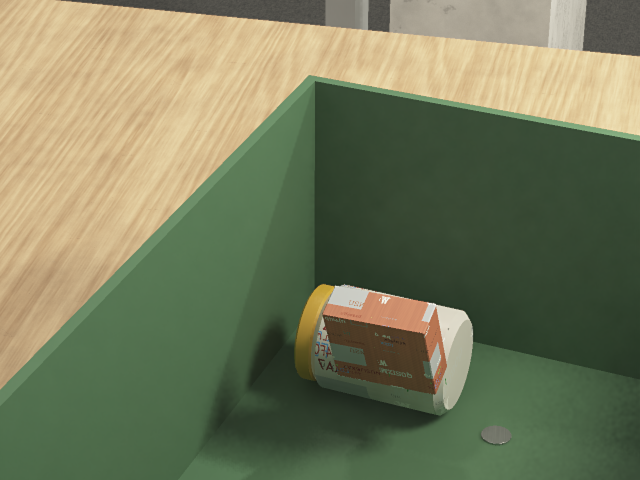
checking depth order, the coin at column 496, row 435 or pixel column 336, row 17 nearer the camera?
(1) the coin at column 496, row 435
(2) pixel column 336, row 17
(1) the coin at column 496, row 435
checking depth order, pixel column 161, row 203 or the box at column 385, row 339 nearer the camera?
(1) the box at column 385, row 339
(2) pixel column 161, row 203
(1) the box at column 385, row 339
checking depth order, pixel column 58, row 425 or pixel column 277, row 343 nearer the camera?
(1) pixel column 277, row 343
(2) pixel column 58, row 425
(2) pixel column 58, row 425
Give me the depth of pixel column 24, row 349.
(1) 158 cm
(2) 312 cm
(1) 158 cm
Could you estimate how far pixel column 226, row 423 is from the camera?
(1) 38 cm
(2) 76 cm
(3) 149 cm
(3) 149 cm
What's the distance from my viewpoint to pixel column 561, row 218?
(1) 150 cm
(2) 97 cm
(1) 150 cm
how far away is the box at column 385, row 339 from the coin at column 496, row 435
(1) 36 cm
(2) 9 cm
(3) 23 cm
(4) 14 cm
(4) 14 cm
